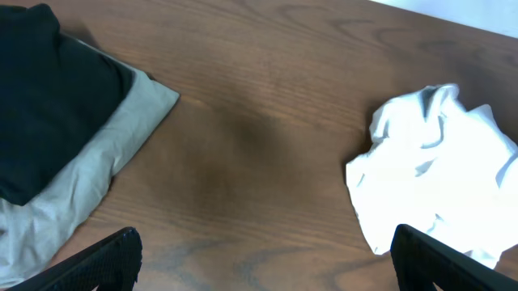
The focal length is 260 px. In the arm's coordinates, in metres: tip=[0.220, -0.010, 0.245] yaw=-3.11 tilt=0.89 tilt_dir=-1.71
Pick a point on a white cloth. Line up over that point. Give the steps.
White cloth: at (432, 180)
Going straight down, the gripper lands at: (217, 254)
Gap right in the image: about 0.267 m
Gap up in the image: about 0.089 m
Image right, in the arm's axes = (cos(yaw), sin(yaw)) = (cos(-3.11), sin(-3.11)) = (-1.000, -0.032)
Image up, in the arm's axes = (-sin(yaw), cos(yaw)) = (0.032, -1.000)
Move = gap right * image right + gap up * image up = 0.267 * (-1.000, -0.032) + 0.089 * (0.032, -1.000) = (-0.264, -0.098) m
New position = tip + move = (0.220, -0.010) + (-0.264, -0.098) = (-0.044, -0.108) m
Distance to move = sqrt((-0.264)^2 + (-0.098)^2) = 0.282 m
Lined up before the move (within 0.02 m)? 0.282 >= 0.02, so no
